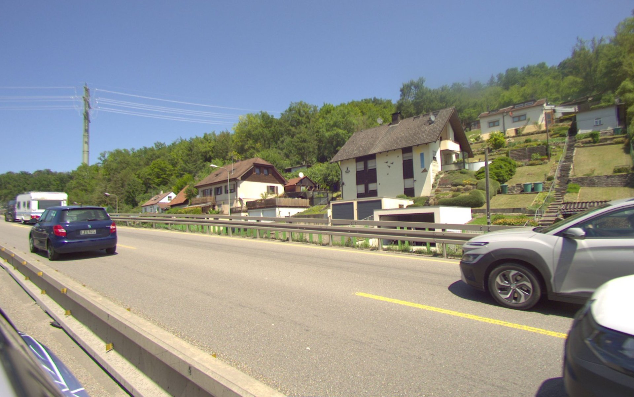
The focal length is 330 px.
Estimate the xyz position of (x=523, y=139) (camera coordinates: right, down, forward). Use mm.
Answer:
(32652, -8706, 50991)

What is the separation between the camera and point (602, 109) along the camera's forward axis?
1712 inches

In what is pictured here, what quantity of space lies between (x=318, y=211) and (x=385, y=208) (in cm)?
1359

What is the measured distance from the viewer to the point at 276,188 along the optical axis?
5328cm

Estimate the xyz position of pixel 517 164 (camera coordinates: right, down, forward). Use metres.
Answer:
(25.01, -3.83, 40.02)

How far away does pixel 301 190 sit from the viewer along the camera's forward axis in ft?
175

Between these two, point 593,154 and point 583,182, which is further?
point 593,154

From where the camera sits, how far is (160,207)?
7556 centimetres

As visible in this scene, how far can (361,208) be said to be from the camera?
30.4 metres

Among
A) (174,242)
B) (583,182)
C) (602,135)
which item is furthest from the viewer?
(602,135)

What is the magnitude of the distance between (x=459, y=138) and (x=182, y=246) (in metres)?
38.0

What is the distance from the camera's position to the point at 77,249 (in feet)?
25.2

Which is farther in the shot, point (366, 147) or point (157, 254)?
point (366, 147)

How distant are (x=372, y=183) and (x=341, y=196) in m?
10.0

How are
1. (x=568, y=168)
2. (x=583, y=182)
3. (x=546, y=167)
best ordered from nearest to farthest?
(x=583, y=182), (x=568, y=168), (x=546, y=167)

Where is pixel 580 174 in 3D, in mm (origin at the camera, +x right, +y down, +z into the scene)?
(25991, -2150, 31882)

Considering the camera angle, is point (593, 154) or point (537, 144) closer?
point (593, 154)

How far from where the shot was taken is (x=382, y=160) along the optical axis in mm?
38830

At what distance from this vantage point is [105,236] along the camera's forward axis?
8155mm

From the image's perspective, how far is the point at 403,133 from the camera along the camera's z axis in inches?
1550

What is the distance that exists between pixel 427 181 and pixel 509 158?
14.7 m

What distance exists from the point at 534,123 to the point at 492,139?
820 cm

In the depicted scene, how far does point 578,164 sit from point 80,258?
44093mm
